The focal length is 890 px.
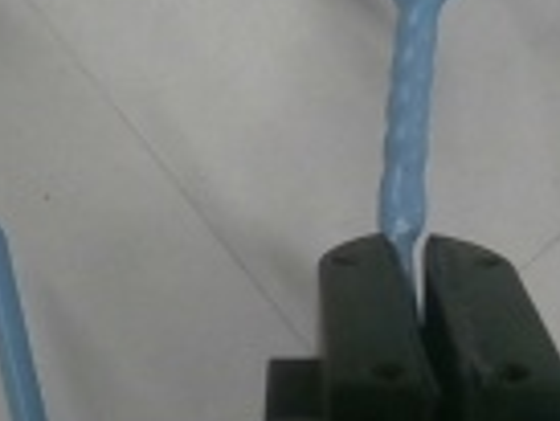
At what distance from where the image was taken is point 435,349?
0.09 metres

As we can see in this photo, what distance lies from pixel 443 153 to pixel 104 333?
2.64 inches

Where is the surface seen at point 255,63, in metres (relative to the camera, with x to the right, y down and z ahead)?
(-0.004, -0.025, 0.158)

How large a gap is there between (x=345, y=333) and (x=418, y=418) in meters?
0.01

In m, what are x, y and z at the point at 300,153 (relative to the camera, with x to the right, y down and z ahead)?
(0.004, -0.010, 0.155)

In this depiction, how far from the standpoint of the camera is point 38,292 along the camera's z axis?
0.528 feet

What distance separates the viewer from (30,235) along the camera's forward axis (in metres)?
0.16

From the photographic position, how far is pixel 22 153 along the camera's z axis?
0.16 m

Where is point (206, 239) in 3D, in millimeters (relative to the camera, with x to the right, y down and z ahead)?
(-13, 5, 157)

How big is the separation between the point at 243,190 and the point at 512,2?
56 mm

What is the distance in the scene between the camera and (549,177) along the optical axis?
147mm

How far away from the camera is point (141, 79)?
0.16m

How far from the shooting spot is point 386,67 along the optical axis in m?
0.15

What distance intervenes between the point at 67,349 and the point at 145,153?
0.04 m

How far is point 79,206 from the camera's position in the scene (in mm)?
161

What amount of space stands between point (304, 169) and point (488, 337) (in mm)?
77

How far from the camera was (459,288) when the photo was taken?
9.1 centimetres
